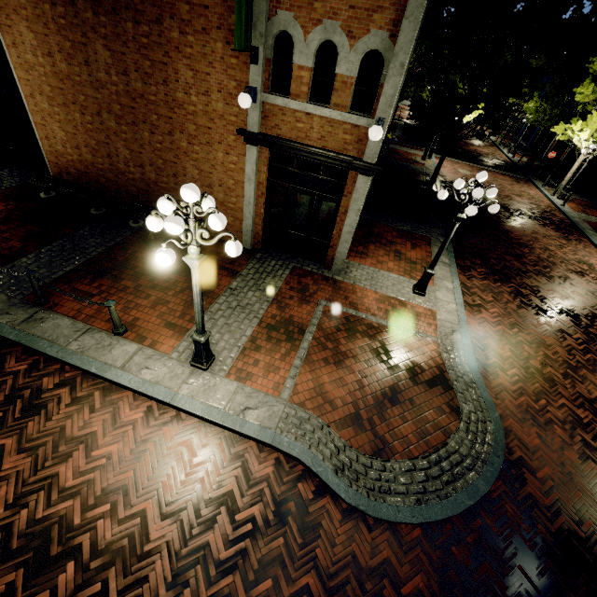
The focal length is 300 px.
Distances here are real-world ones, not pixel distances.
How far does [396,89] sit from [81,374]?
8.46m

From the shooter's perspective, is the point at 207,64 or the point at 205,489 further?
the point at 207,64

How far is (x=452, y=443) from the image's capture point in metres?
5.83

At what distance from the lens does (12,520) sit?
13.2 feet

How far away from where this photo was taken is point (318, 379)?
20.8 ft

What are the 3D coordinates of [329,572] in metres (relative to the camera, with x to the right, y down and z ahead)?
(0.43, 3.80, 4.14)

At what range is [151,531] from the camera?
4160 mm

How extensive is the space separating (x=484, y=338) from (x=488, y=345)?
28 cm

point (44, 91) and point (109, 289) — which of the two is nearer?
point (109, 289)

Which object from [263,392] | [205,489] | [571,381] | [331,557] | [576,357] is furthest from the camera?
[576,357]

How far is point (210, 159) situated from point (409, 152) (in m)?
20.9

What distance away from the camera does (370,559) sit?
432cm

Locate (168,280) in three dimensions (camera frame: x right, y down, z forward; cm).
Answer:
(-346, -48, 793)

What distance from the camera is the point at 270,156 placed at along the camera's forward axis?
8.02 meters

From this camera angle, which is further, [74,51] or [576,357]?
[576,357]

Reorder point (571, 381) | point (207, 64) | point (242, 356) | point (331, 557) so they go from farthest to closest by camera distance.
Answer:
point (571, 381) > point (207, 64) > point (242, 356) > point (331, 557)

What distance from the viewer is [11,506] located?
4.12 meters

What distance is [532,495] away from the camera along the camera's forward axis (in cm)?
536

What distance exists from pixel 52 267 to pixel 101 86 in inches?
198

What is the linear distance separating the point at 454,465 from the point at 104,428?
20.5ft

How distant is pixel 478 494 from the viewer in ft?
17.0

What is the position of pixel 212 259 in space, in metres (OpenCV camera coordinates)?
(-2.58, -1.16, 8.91)

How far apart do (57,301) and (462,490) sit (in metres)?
9.09
